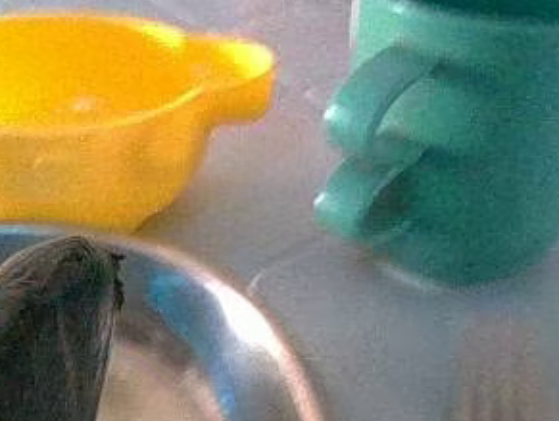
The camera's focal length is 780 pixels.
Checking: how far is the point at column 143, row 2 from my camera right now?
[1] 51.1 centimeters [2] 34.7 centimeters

1

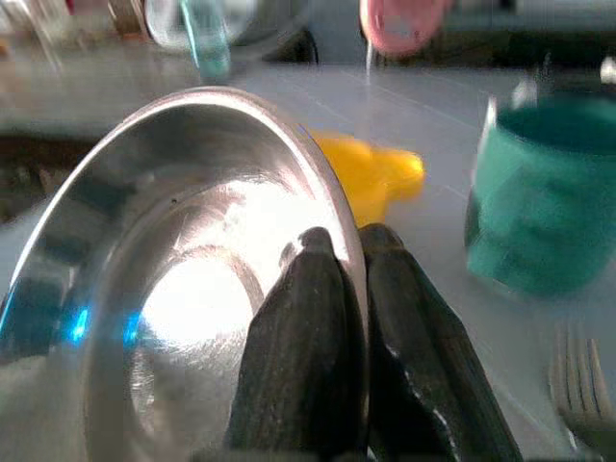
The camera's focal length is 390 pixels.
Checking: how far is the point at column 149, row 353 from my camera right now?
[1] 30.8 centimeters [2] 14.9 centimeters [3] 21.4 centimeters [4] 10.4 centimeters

2

